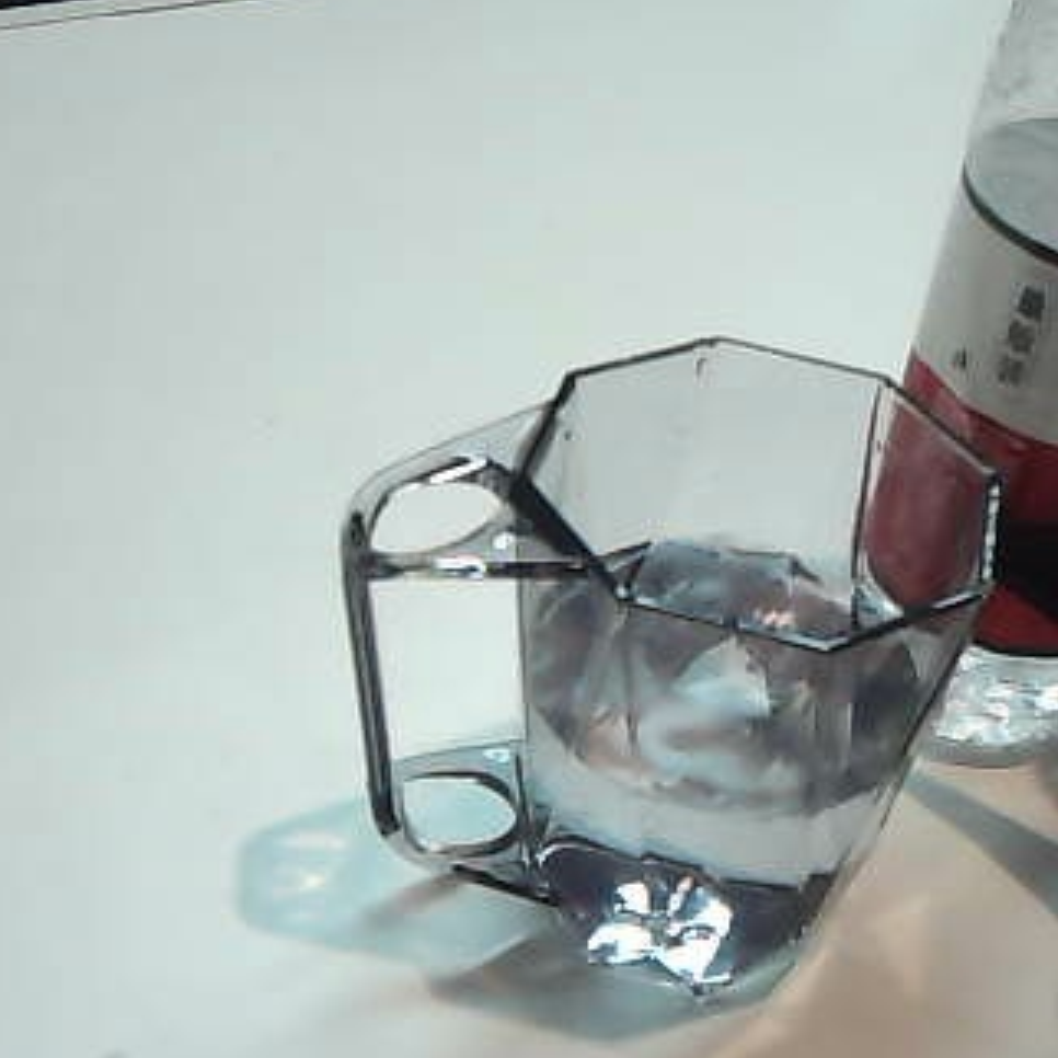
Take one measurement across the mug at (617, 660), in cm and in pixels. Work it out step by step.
Physical size ≈ 11.2 cm
Edge pixels: (512, 887), (763, 348)
Apparent size = √((763 − 512)² + (887 − 348)²) = 595 px
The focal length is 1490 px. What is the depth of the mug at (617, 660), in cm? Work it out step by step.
Depth = focal length × physical size ÷ apparent size = 1490 × 11.2 ÷ 595 = 28.0 cm
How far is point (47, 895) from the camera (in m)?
0.284
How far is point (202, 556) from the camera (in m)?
0.359
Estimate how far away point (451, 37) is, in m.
0.604
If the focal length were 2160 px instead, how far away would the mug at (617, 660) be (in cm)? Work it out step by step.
Depth = focal length × physical size ÷ apparent size = 2160 × 11.2 ÷ 595 = 40.7 cm
